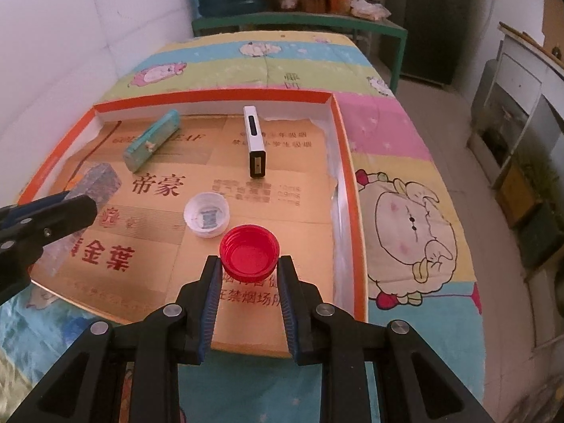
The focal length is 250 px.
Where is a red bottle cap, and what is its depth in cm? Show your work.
Pixel: (250, 249)
Edge pixels: (219, 254), (279, 254)
Span in pixels = 279 - 219 = 60 px
Actual span ~ 3.0 cm
Depth = focal length * actual span / span in pixels = 250 * 3.0 / 60 = 12.5 cm
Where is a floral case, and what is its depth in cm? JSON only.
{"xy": [97, 182], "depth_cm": 13.4}
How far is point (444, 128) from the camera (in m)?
1.091
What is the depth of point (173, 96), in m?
0.250
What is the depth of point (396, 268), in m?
0.141
